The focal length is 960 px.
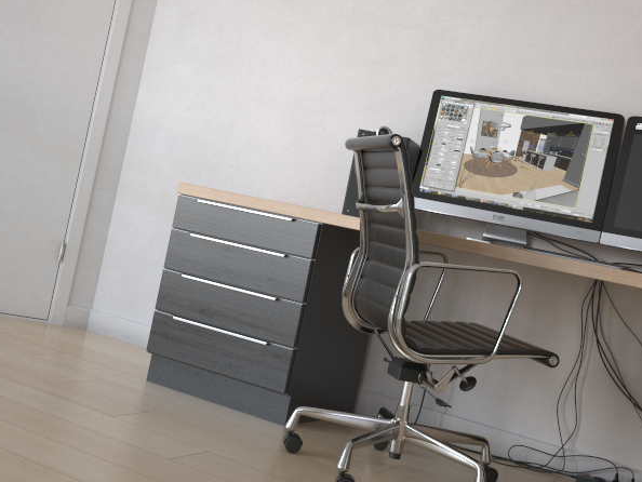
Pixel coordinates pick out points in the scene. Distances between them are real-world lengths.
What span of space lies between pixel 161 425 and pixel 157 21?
2181mm

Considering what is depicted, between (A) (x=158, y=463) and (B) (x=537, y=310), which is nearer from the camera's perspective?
(A) (x=158, y=463)

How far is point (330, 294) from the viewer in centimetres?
342

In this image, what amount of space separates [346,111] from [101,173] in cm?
127

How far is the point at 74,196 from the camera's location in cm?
451

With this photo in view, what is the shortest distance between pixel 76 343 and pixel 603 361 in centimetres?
217

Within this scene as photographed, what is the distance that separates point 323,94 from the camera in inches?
157

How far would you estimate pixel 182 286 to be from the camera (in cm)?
354

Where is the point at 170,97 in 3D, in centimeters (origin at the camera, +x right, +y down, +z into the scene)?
(-69, -66, 441)

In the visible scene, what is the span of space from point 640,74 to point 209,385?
1.91 meters

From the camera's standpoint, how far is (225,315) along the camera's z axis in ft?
11.3

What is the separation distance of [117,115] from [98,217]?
1.59 ft

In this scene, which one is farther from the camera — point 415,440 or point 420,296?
point 420,296

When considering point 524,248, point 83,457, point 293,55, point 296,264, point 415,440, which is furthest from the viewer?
point 293,55

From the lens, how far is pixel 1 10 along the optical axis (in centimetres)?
433

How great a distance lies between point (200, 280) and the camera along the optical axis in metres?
3.48

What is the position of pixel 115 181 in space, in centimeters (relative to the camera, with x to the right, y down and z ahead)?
(-96, -28, 451)

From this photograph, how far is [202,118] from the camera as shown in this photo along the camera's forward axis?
14.1ft

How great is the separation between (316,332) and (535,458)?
91 cm

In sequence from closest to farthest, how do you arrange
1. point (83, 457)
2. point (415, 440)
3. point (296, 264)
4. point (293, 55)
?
point (83, 457)
point (415, 440)
point (296, 264)
point (293, 55)

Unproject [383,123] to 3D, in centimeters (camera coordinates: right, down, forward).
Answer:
(25, -47, 385)

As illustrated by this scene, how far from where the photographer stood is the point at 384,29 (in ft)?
12.7

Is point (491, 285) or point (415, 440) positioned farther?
point (491, 285)
